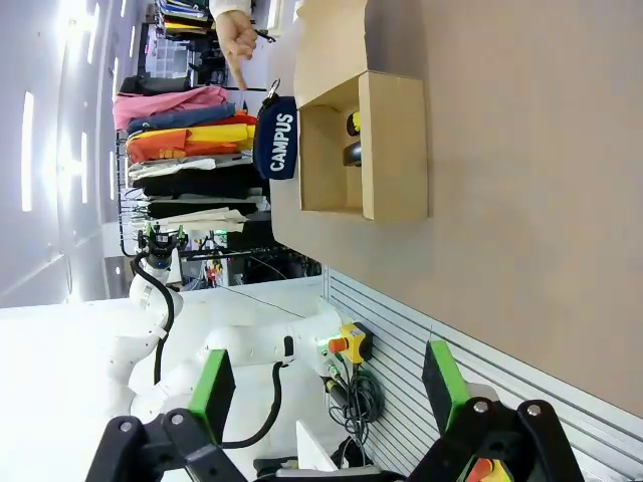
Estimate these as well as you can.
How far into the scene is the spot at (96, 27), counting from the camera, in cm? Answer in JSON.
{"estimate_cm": 446}
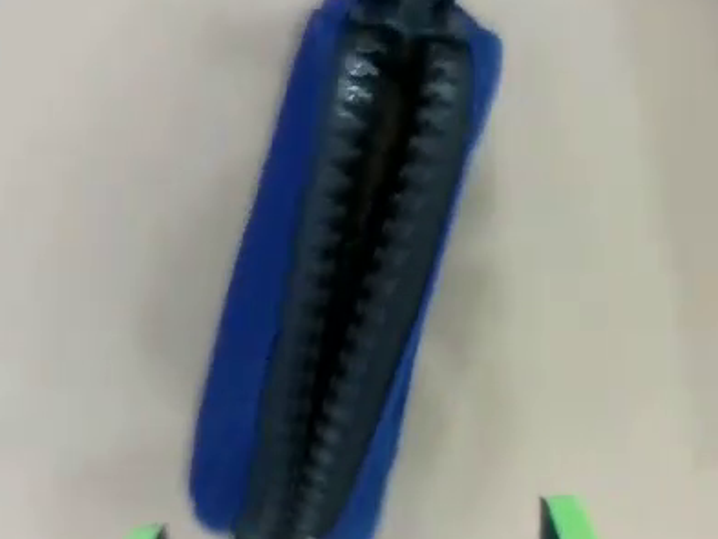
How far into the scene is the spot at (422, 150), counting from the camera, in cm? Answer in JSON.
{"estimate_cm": 18}
